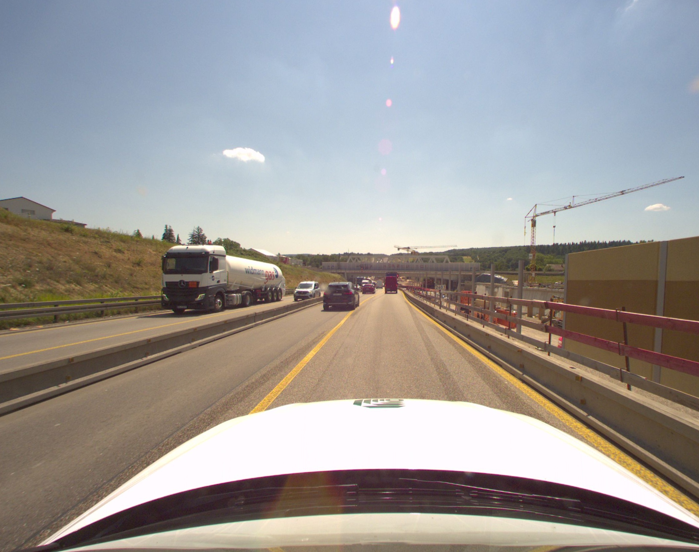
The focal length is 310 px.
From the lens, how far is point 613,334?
10.9 metres

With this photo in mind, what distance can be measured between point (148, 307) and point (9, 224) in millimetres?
12038

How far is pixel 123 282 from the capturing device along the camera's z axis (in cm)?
2340

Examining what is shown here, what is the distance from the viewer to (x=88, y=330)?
11297mm

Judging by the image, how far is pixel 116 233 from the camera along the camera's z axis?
30.7 meters

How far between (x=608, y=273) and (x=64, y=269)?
95.1 ft

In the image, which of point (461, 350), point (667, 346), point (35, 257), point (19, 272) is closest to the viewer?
point (461, 350)

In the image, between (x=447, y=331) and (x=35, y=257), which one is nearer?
(x=447, y=331)

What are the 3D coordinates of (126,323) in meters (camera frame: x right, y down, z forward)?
(-9.06, 1.93, 13.41)

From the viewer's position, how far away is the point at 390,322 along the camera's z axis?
12.0m

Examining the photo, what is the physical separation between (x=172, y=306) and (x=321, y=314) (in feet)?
26.1

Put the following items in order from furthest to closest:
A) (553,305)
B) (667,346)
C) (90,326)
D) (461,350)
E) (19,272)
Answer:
(19,272)
(90,326)
(667,346)
(461,350)
(553,305)

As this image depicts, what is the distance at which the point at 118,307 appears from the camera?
51.7ft

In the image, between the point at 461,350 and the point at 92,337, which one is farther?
the point at 92,337

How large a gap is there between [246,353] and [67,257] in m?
22.5

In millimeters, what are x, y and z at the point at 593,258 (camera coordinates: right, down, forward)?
(10249, -733, 12080)

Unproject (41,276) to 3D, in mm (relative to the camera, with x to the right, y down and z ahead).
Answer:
(-16909, 23, 18566)

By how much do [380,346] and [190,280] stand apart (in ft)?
43.0

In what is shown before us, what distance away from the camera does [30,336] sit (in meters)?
10.4

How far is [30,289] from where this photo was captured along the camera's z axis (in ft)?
56.0

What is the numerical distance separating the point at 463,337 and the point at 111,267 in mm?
26600

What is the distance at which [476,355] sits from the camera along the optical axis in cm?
625

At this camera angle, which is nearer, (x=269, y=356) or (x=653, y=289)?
(x=269, y=356)
